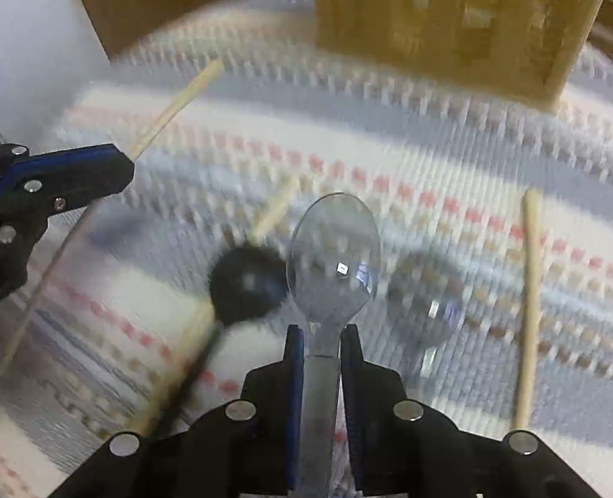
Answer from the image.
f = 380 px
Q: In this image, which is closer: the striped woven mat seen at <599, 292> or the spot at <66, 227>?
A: The striped woven mat seen at <599, 292>
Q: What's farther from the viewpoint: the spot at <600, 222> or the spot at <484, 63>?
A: The spot at <484, 63>
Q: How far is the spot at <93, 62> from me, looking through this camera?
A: 552 mm
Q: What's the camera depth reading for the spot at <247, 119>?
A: 235 mm
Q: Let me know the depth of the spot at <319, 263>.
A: 135 mm
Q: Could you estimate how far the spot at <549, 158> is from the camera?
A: 197 mm
